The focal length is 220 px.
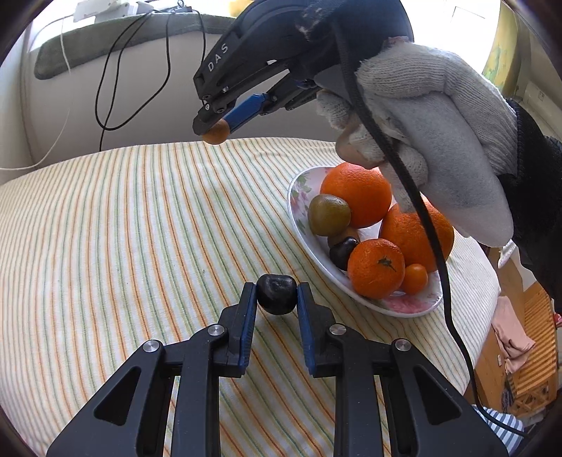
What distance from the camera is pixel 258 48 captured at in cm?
8.2

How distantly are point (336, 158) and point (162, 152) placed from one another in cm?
25.5

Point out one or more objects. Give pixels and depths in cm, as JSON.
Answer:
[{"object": "green-brown fruit", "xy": [329, 215], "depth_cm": 14.7}, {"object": "dark fruit", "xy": [342, 250], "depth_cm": 14.3}, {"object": "striped cloth", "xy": [123, 229], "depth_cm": 13.9}, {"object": "flowered plate", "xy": [393, 304], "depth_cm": 13.0}]

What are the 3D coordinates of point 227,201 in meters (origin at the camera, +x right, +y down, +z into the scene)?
(-0.045, -0.029, 0.190)

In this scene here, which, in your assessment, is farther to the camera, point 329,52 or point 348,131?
point 348,131

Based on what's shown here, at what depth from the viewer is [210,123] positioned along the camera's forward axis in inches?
6.02

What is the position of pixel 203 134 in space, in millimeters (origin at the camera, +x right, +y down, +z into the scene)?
(-65, -88, 171)

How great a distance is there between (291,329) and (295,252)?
65mm

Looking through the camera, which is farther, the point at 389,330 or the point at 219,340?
the point at 389,330

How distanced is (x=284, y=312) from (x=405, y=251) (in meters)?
0.109

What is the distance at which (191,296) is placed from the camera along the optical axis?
0.126m

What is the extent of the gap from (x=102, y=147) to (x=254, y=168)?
1.012ft

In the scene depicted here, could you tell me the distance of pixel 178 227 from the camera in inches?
6.18

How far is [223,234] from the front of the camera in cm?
16.5

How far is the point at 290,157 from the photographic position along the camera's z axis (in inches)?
10.93

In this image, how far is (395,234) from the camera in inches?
6.25

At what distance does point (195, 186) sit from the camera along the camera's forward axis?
0.631ft

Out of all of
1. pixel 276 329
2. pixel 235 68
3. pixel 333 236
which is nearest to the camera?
pixel 235 68
